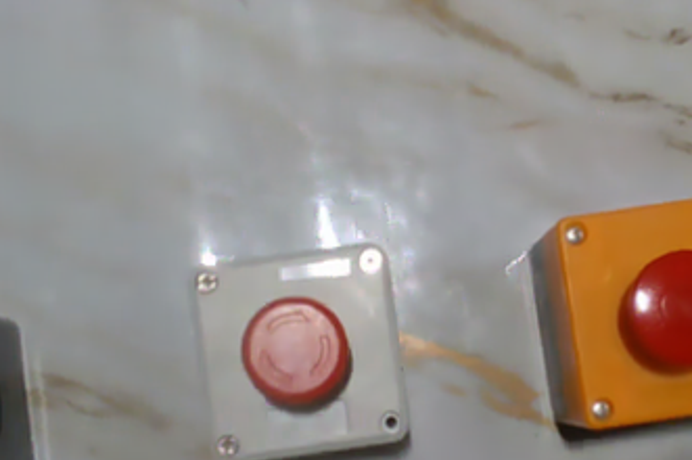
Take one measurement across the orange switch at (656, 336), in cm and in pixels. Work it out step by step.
Real span ≈ 7.6 cm
Endpoints: (637, 209), (669, 416)
Apparent span = √((669 - 637)² + (416 - 209)²) = 209 px
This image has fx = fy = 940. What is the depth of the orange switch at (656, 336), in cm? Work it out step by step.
Depth = focal length × real span / apparent span = 940 × 7.6 / 209 = 34.2 cm
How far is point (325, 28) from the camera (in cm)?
40.7
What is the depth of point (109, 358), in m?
0.397
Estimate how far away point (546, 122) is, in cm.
41.0
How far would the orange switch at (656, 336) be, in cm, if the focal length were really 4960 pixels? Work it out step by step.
Depth = focal length × real span / apparent span = 4960 × 7.6 / 209 = 180.4 cm
